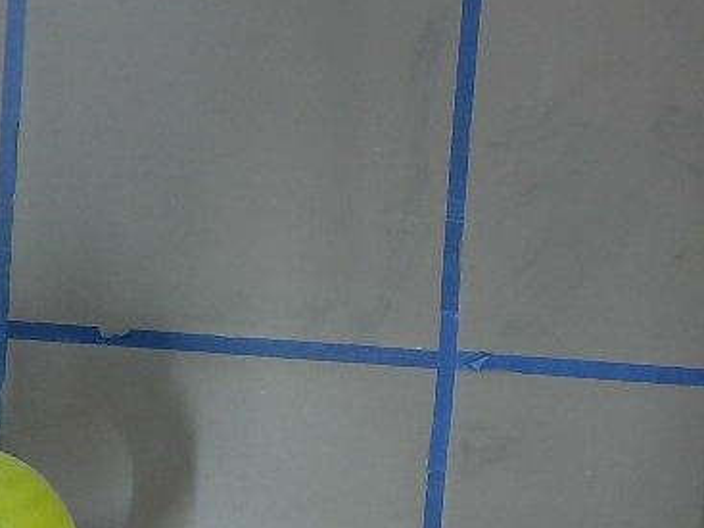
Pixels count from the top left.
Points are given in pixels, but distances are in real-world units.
A straight line from the point at 342,306 to the point at 10,58 would be 8.7in long.
Seen from the camera, the point at 117,12 lies at a depth of 19.5in.
The point at 85,183 sits 19.5in from the camera.
The distance from the point at 85,183 to the point at 332,367 is 6.5in.
The picture puts the point at 190,239 at a depth of 19.3in.
